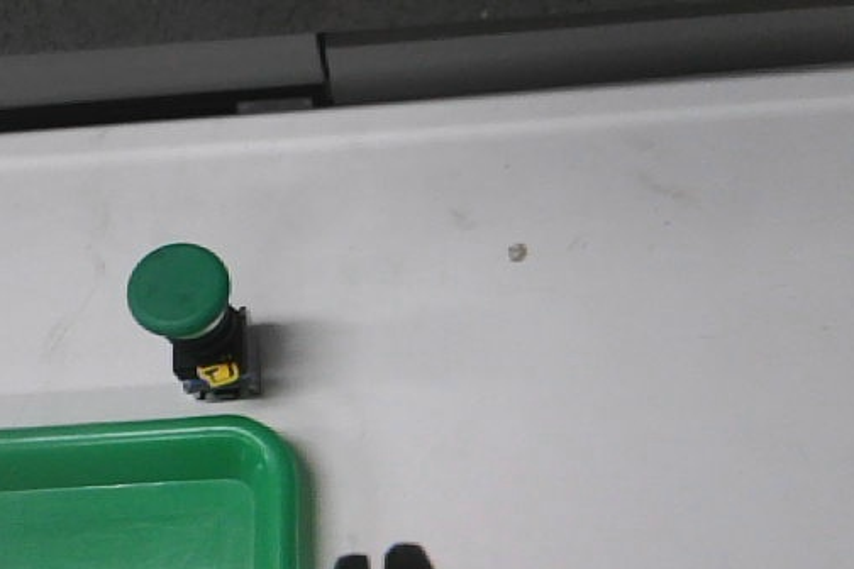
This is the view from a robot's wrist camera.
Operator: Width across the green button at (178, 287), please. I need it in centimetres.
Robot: roughly 3.7 cm
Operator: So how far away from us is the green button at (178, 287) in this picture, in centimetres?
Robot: It's about 30.6 cm away.
